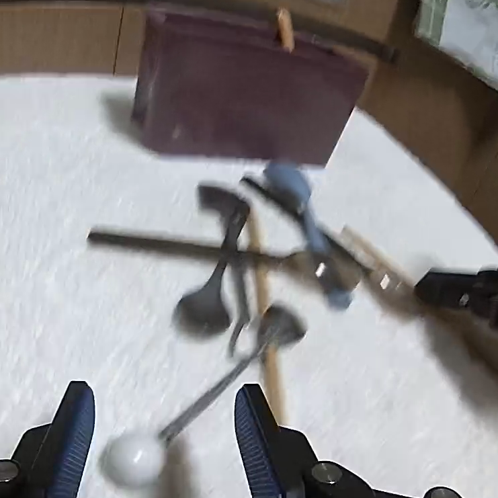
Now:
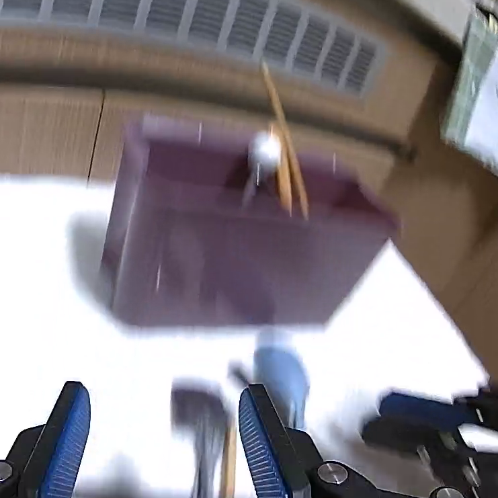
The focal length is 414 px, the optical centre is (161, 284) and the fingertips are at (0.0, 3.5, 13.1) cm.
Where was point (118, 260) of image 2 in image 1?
[145, 113]
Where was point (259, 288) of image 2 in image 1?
[262, 130]
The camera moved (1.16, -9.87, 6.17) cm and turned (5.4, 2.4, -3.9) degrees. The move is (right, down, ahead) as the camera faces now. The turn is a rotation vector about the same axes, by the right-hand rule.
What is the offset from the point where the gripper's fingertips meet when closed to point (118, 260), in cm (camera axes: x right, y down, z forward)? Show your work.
In image 1: (145, 113)
Lens distortion: too large to triangulate
Depth by eye ≈ 25.3 cm
Right of the camera = (x − centre x) × depth / focal length = (118 − 161) × 25.3 / 414 = -2.6 cm
Down from the camera = (y − centre y) × depth / focal length = (260 − 284) × 25.3 / 414 = -1.5 cm
Offset = (right, down, depth) − fingertips = (-2.6, -1.5, 25.3) − (0.0, 3.5, 13.1) = (-2.6, -5.0, 12.2) cm
Between the fingers? no
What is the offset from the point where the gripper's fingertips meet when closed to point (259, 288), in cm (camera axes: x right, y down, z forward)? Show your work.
In image 1: (262, 130)
Lens distortion: too large to triangulate
Depth by eye ≈ 25.4 cm
Right of the camera = (x − centre x) × depth / focal length = (259 − 161) × 25.4 / 414 = 6.0 cm
Down from the camera = (y − centre y) × depth / focal length = (288 − 284) × 25.4 / 414 = 0.2 cm
Offset = (right, down, depth) − fingertips = (6.0, 0.2, 25.4) − (0.0, 3.5, 13.1) = (6.0, -3.3, 12.3) cm
Between the fingers? no
